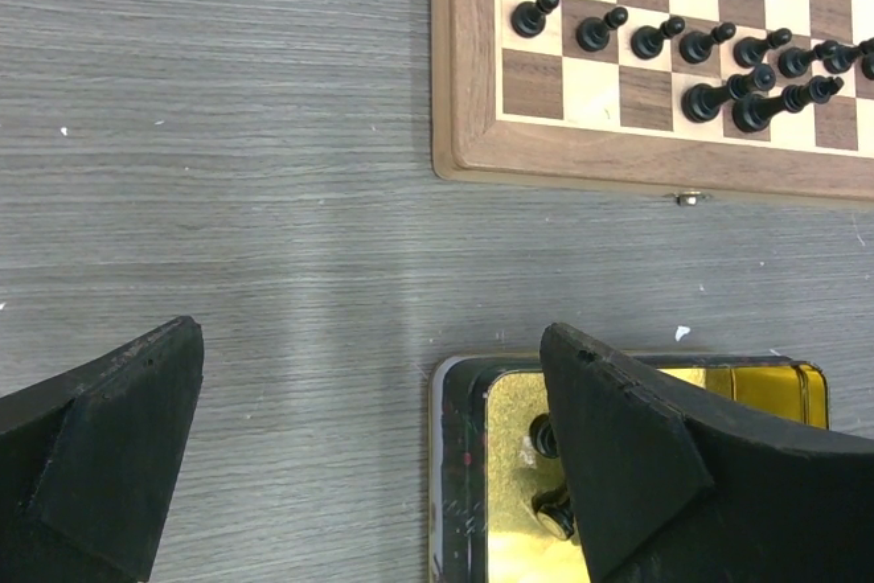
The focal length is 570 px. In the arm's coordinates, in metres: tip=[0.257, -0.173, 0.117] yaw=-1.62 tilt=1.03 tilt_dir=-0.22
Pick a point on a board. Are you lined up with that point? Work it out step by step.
Board: pixel (556, 114)
Going straight down, the gripper lands at: (305, 340)
Gap right in the picture ≈ 0.105 m
Gap up in the picture ≈ 0.101 m
Picture right, in the arm's axes = (cos(yaw), sin(yaw)) = (cos(-1.62), sin(-1.62)) = (-0.049, -0.999)
Picture up, in the arm's axes = (-sin(yaw), cos(yaw)) = (0.999, -0.049)
Move = gap right * picture right + gap up * picture up = 0.105 * (-0.049, -0.999) + 0.101 * (0.999, -0.049) = (0.096, -0.110) m
Target = tip + move = (0.257, -0.173) + (0.096, -0.110) = (0.353, -0.283) m
Length of the move = sqrt(0.096^2 + (-0.110)^2) = 0.146 m
Lined up (within 0.02 m)? 0.146 >= 0.02, so no
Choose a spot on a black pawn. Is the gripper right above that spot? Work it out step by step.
Black pawn: pixel (649, 37)
Going straight down, the gripper lands at: (305, 340)
Gap right in the picture ≈ 0.153 m
Gap up in the picture ≈ 0.143 m
Picture right, in the arm's axes = (cos(yaw), sin(yaw)) = (cos(-1.62), sin(-1.62)) = (-0.049, -0.999)
Picture up, in the arm's axes = (-sin(yaw), cos(yaw)) = (0.999, -0.049)
Move = gap right * picture right + gap up * picture up = 0.153 * (-0.049, -0.999) + 0.143 * (0.999, -0.049) = (0.135, -0.160) m
Target = tip + move = (0.257, -0.173) + (0.135, -0.160) = (0.392, -0.333) m
Length of the move = sqrt(0.135^2 + (-0.160)^2) = 0.209 m
Lined up (within 0.02 m)? 0.209 >= 0.02, so no
